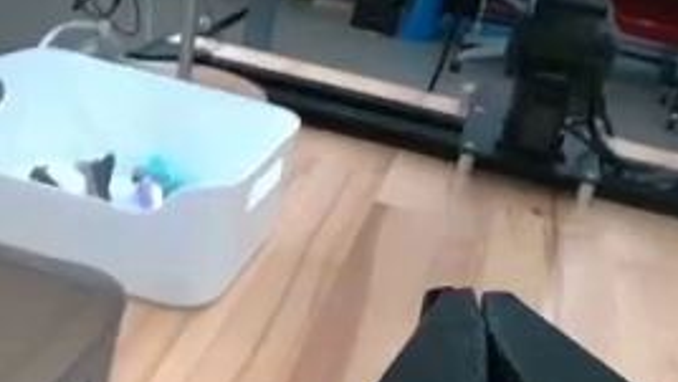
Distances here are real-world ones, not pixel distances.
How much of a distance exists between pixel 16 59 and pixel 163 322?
21.8 cm

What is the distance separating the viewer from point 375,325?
18.87 inches

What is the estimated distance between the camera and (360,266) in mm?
535

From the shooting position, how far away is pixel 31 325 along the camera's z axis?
345mm

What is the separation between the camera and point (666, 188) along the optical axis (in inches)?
27.50

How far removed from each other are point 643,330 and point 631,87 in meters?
4.018

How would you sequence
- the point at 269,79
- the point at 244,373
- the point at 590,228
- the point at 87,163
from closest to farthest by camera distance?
1. the point at 244,373
2. the point at 87,163
3. the point at 590,228
4. the point at 269,79

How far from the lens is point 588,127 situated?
727 mm

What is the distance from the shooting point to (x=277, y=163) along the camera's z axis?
49.7 cm

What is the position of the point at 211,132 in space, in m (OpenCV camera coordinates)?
(-0.082, -0.038, 0.548)

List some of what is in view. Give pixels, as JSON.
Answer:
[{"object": "white bin", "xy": [102, 180]}]

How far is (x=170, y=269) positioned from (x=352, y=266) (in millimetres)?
130

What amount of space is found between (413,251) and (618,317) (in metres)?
0.145

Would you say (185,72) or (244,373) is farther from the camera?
(185,72)

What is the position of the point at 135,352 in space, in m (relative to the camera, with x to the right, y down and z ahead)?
(-0.101, 0.082, 0.422)

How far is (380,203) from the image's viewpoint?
2.064 ft

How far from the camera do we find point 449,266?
1.818 feet

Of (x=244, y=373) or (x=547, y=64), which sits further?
(x=547, y=64)
